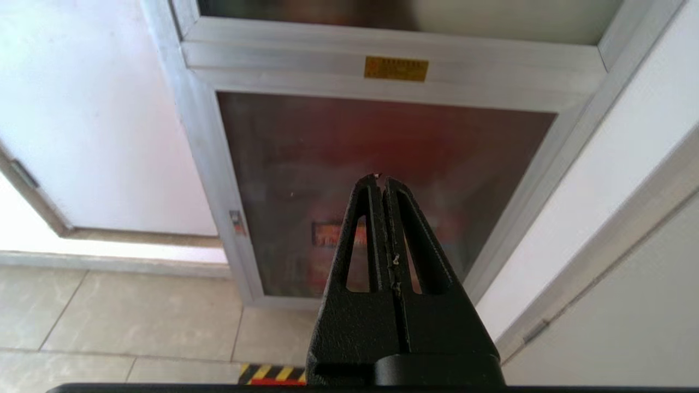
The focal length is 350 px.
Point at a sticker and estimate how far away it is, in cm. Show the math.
Position in the image: (382, 67)
Endpoints: (365, 66), (426, 71)
Apparent size = sqrt((426 - 365)**2 + (71 - 66)**2) = 61 px
Physical size ~ 9.1 cm
Distance from the camera = focal length * physical size / apparent size = 350 * 9.1 / 61 = 52.2 cm
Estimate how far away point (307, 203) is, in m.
0.73
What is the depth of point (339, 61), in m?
0.52
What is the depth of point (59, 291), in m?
1.18
